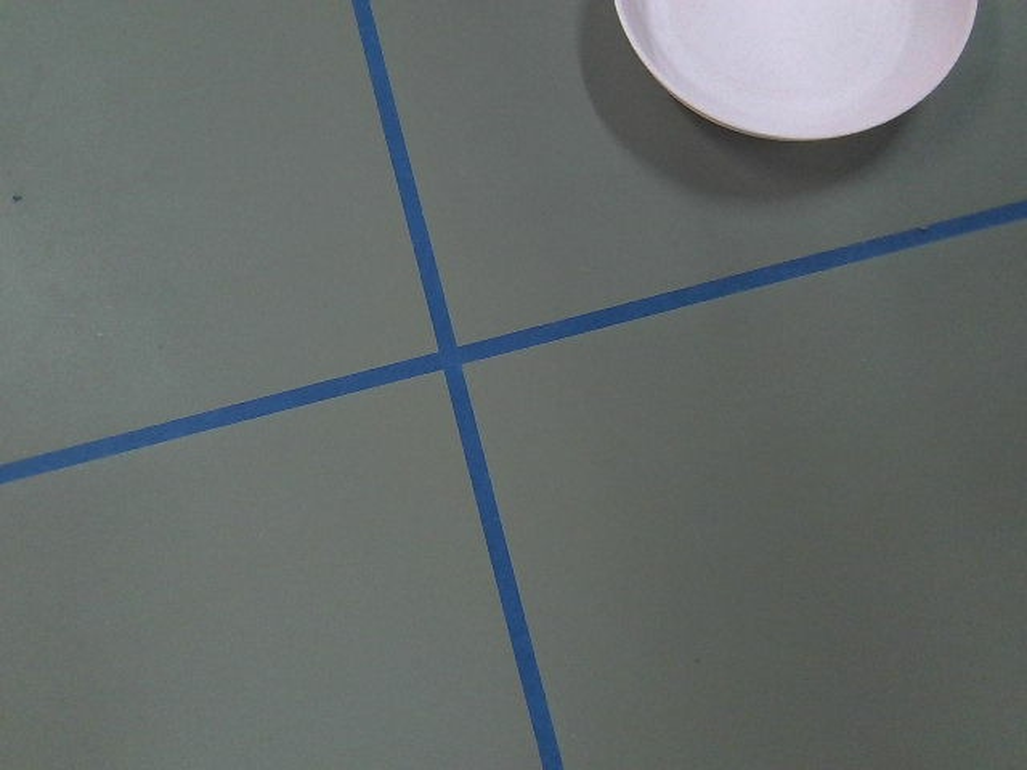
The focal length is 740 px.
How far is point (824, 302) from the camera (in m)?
0.40
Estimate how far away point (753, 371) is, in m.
0.40
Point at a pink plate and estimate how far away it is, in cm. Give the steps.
Position in the image: (772, 68)
Edges: (650, 69), (949, 69)
Span in the image = 949 − 650 = 299 px
Physical span ≈ 15.6 cm
Distance from the camera = focal length × physical span ÷ span in the image = 740 × 15.6 ÷ 299 = 38.6 cm
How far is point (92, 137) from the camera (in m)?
0.42
